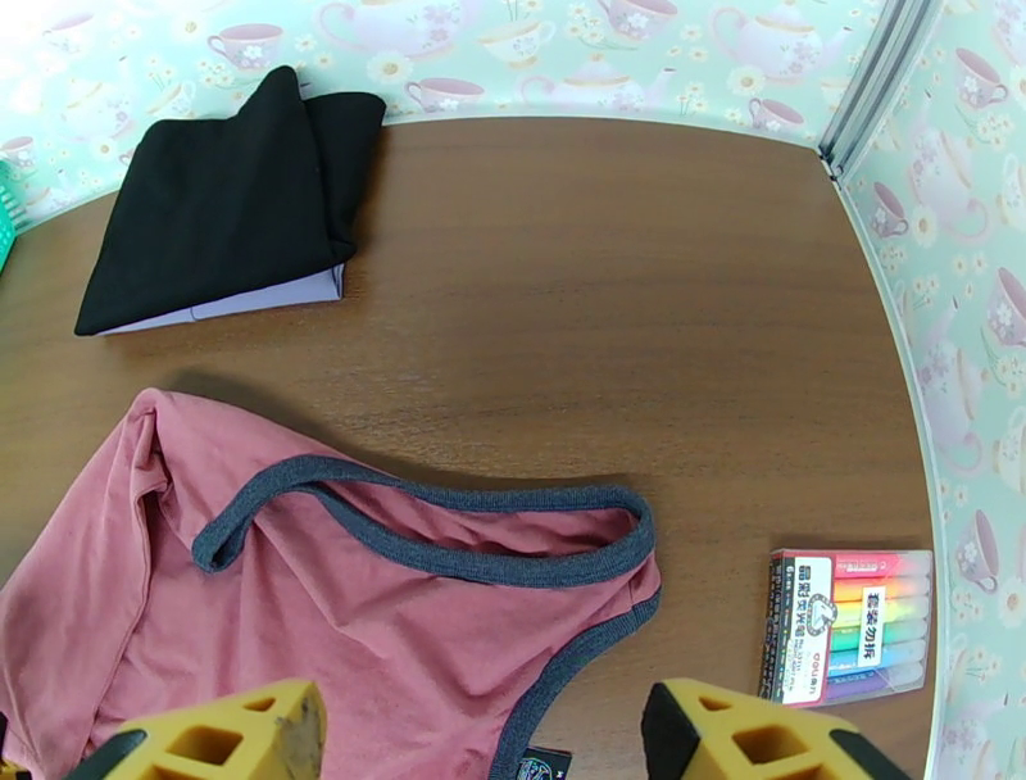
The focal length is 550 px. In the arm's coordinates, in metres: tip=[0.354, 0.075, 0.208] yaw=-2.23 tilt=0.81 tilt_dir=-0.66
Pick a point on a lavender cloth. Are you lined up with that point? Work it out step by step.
Lavender cloth: at (257, 298)
Spot straight below the gripper: (503, 639)
Gap right in the picture ≈ -0.165 m
Gap up in the picture ≈ 0.211 m
Picture right, in the arm's axes = (cos(yaw), sin(yaw)) = (cos(-2.23), sin(-2.23)) = (-0.612, -0.790)
Picture up, in the arm's axes = (-sin(yaw), cos(yaw)) = (0.790, -0.612)
Move = gap right × picture right + gap up × picture up = -0.165 × (-0.612, -0.790) + 0.211 × (0.790, -0.612) = (0.268, 0.001) m
Goal = tip + move = (0.354, 0.075) + (0.268, 0.001) = (0.622, 0.076) m
Length of the move = √(0.268² + 0.001²) = 0.268 m
Lined up (within 0.02 m)? 0.268 ≥ 0.02, so no
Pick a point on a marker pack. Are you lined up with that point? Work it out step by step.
Marker pack: at (845, 626)
Spot straight below the gripper: (503, 639)
Gap right in the picture ≈ 0.204 m
Gap up in the picture ≈ -0.014 m, ignoring height (the point only appears above the landing spot because of the viewpoint)
Picture right, in the arm's axes = (cos(yaw), sin(yaw)) = (cos(-2.23), sin(-2.23)) = (-0.612, -0.790)
Picture up, in the arm's axes = (-sin(yaw), cos(yaw)) = (0.790, -0.612)
Move = gap right × picture right + gap up × picture up = 0.204 × (-0.612, -0.790) + (-0.014) × (0.790, -0.612) = (-0.136, -0.153) m
Goal = tip + move = (0.354, 0.075) + (-0.136, -0.153) = (0.218, -0.078) m
Length of the move = √((-0.136)² + (-0.153)²) = 0.205 m
Lined up (within 0.02 m)? 0.205 ≥ 0.02, so no
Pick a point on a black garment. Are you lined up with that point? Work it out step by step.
Black garment: at (219, 193)
Spot straight below the gripper: (503, 639)
Gap right in the picture ≈ -0.199 m
Gap up in the picture ≈ 0.282 m
Picture right, in the arm's axes = (cos(yaw), sin(yaw)) = (cos(-2.23), sin(-2.23)) = (-0.612, -0.790)
Picture up, in the arm's axes = (-sin(yaw), cos(yaw)) = (0.790, -0.612)
Move = gap right × picture right + gap up × picture up = -0.199 × (-0.612, -0.790) + 0.282 × (0.790, -0.612) = (0.345, -0.015) m
Goal = tip + move = (0.354, 0.075) + (0.345, -0.015) = (0.699, 0.060) m
Length of the move = √(0.345² + (-0.015)²) = 0.345 m
Lined up (within 0.02 m)? 0.345 ≥ 0.02, so no
